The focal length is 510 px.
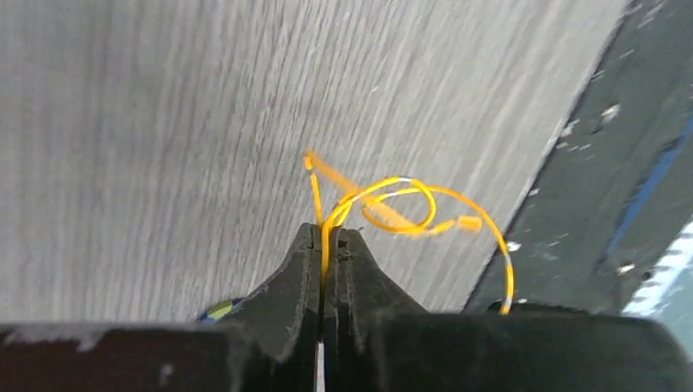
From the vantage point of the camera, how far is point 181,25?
13.8 centimetres

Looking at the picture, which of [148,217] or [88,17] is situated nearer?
[88,17]

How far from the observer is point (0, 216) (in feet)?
0.502

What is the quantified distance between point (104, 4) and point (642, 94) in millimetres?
195

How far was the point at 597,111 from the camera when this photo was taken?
0.658 ft

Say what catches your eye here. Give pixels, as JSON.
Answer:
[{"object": "yellow cable", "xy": [396, 204]}]

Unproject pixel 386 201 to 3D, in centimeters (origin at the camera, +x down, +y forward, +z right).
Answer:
(0.2, 19.5, 1.5)

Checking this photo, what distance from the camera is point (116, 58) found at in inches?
5.42

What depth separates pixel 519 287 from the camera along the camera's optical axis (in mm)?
248

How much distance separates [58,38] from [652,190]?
9.58 inches

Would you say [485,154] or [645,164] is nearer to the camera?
[485,154]

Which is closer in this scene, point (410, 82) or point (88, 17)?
point (88, 17)

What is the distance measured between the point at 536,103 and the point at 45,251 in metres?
0.178

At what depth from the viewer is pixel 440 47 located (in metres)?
0.165

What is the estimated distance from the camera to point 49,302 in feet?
0.577

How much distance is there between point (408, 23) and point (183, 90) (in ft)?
0.234

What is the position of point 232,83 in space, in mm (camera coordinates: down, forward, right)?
(-34, 151, -34)

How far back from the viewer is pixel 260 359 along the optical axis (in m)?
0.040
